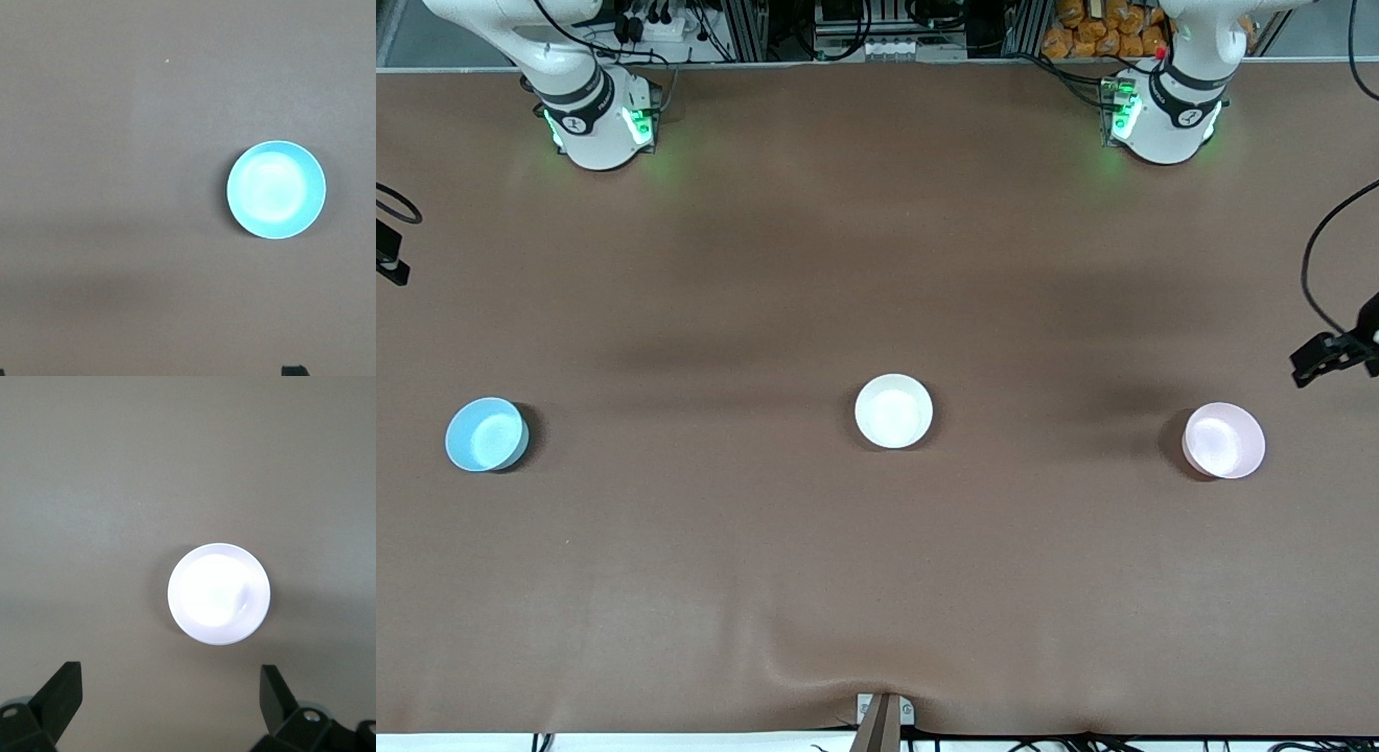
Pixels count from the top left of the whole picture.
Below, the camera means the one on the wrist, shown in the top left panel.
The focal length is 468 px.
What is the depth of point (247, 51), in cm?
59.5
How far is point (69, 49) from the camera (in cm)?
60.2
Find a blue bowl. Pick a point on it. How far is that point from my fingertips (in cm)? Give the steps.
Where the fingertips would meet: pixel (144, 375), depth ≈ 16.4 cm
Blue bowl: pixel (277, 192), depth ≈ 60.9 cm
Ahead = object depth − fingertip depth = 60.9 − 16.4 = 44.5 cm
Right of the fingertips ≈ 14.4 cm
Down from the fingertips ≈ -7.7 cm
Distance = √(ahead² + right² + down²) = √(44.5² + 14.4² + (-7.7)²) = 47.4 cm
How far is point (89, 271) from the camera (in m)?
0.63
